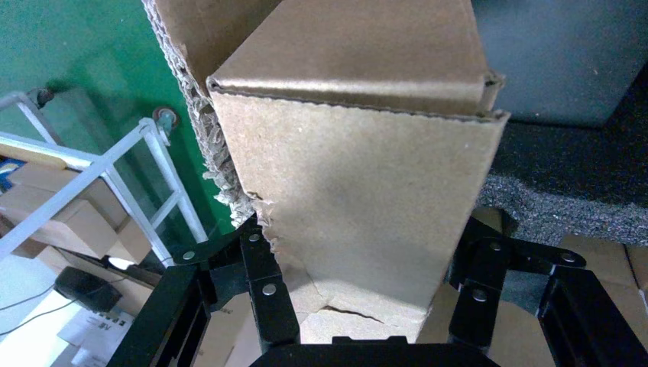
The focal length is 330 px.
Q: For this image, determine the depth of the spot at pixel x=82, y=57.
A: 100.2 cm
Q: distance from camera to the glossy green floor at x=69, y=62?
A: 103.5 cm
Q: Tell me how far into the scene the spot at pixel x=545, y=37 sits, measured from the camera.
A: 28.1 cm
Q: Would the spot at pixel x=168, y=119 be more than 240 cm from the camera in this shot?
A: No
